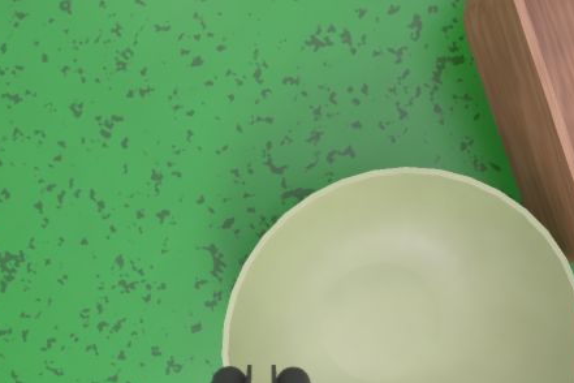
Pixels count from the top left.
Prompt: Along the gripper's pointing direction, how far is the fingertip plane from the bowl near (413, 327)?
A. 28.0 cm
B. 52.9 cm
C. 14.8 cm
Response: C

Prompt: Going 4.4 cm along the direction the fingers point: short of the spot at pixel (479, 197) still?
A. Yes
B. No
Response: A

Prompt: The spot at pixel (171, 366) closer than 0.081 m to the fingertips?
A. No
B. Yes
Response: A

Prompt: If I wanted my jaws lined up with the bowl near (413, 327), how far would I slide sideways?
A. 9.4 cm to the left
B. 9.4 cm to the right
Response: B

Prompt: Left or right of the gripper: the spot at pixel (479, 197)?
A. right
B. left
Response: A

